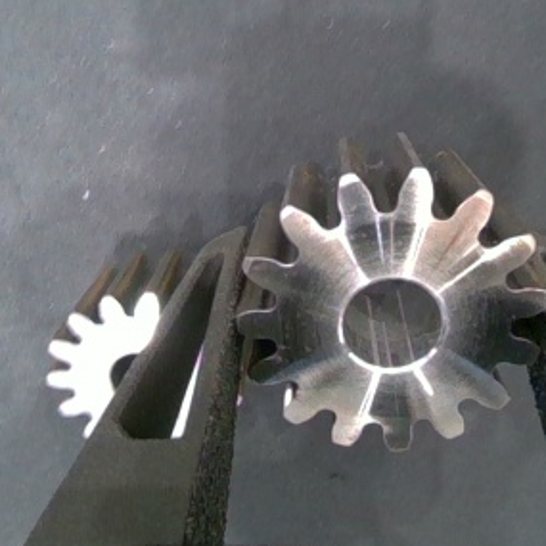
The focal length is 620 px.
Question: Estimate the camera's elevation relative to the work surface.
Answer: It's 14 cm up.

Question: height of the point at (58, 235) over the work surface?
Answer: Its height is 0 cm.

